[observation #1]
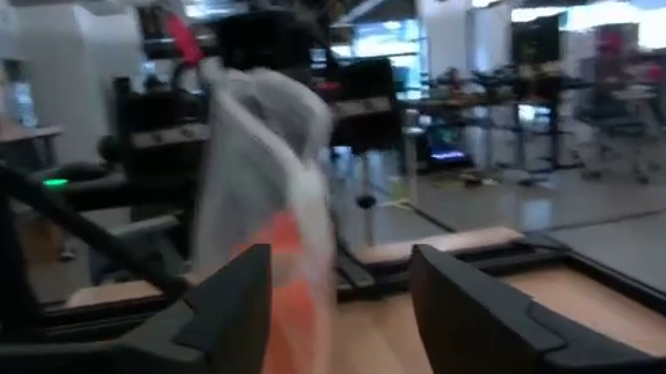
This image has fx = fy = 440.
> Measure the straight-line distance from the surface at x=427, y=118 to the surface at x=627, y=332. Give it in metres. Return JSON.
{"answer_m": 4.80}
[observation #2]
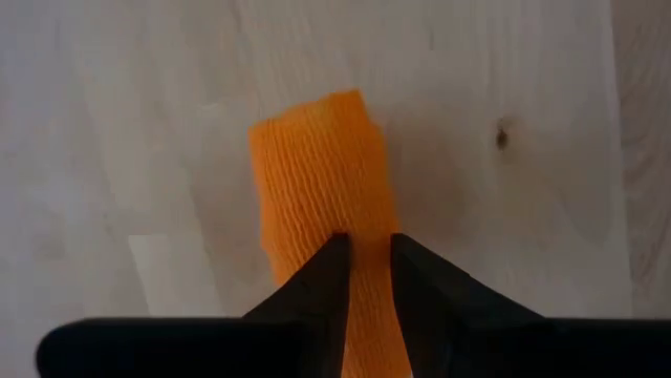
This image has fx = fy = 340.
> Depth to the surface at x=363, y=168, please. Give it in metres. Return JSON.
{"answer_m": 0.11}
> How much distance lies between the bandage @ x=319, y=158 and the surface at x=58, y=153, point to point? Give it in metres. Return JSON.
{"answer_m": 0.14}
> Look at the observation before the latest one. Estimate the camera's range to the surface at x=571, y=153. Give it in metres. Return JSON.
{"answer_m": 4.58}
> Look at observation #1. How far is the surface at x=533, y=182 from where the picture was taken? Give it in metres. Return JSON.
{"answer_m": 4.28}
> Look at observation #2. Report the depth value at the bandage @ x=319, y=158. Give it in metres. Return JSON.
{"answer_m": 0.10}
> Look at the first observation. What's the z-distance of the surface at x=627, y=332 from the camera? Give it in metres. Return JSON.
{"answer_m": 0.47}
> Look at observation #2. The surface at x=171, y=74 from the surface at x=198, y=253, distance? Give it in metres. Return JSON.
{"answer_m": 0.08}
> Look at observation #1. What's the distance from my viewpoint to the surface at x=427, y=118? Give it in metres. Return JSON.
{"answer_m": 5.11}
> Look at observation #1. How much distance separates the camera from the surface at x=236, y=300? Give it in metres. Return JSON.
{"answer_m": 0.07}
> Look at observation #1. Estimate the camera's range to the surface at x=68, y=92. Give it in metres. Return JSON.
{"answer_m": 4.60}
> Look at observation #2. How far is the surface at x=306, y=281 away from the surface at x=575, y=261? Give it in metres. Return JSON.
{"answer_m": 0.10}
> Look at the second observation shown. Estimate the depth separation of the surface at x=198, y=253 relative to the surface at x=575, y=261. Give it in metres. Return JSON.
{"answer_m": 0.03}
